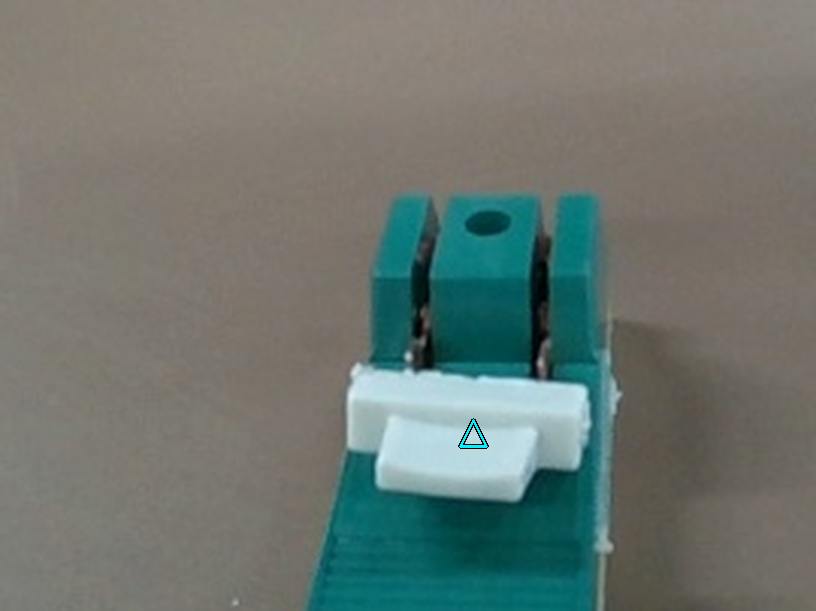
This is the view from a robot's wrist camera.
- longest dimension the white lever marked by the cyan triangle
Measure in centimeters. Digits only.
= 3.7
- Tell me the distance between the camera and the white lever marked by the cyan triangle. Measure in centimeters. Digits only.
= 18.0
